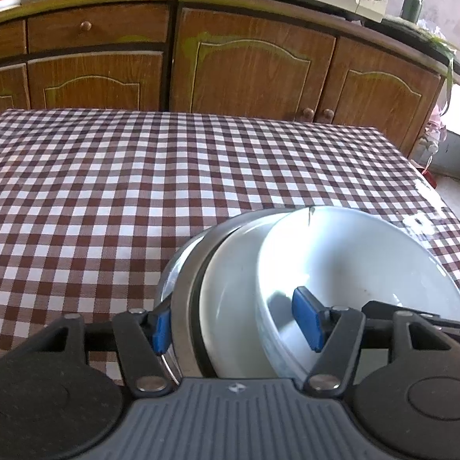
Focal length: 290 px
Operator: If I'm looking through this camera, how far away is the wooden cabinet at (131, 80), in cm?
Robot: 60.7 cm
